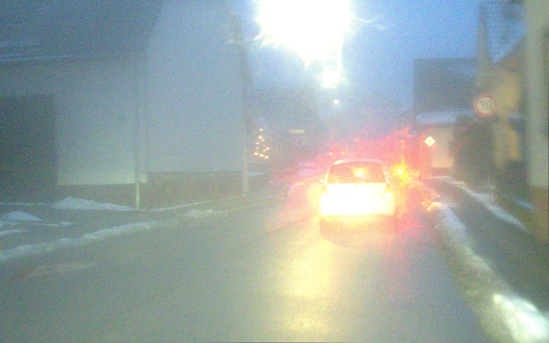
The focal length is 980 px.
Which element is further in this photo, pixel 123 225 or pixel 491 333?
pixel 123 225

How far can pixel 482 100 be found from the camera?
25.2 metres

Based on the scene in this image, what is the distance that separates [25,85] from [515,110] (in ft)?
46.8

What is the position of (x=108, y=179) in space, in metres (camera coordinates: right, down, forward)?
(-4.77, 0.33, 28.37)

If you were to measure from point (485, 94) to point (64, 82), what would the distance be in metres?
12.2

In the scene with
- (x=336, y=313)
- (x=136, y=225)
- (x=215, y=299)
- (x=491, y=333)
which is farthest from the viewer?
(x=136, y=225)

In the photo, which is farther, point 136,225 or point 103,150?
point 103,150

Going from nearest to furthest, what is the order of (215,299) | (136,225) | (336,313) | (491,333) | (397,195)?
1. (491,333)
2. (336,313)
3. (215,299)
4. (397,195)
5. (136,225)

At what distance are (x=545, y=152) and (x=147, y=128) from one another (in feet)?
49.4

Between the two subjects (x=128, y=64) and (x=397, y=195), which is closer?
(x=397, y=195)

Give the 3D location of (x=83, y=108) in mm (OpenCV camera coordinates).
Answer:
(-5494, -1728, 28489)

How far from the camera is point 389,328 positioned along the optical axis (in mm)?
8457

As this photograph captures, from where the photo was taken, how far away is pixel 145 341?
313 inches

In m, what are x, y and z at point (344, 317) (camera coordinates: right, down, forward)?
(0.67, 1.37, 9.09)

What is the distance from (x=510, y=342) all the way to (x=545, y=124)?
7829 millimetres

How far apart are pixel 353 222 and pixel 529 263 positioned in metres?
7.26

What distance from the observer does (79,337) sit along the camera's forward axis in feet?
26.7

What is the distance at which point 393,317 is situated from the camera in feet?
29.7

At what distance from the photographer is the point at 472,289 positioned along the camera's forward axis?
10516 millimetres

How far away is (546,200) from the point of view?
1530 cm

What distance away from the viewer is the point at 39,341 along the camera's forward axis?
7984mm

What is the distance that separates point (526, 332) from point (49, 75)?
23329 millimetres

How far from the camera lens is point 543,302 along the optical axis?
8290 millimetres
